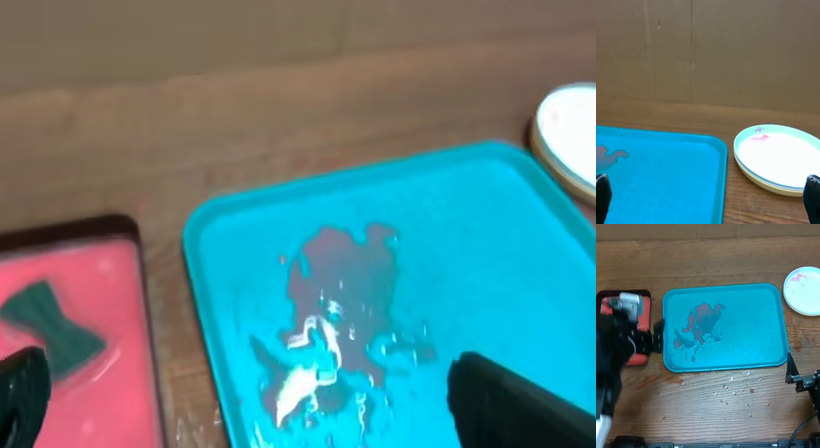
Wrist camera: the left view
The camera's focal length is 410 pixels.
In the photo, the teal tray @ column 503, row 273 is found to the right of the gripper.
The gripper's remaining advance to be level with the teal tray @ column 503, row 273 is 27.1 centimeters.
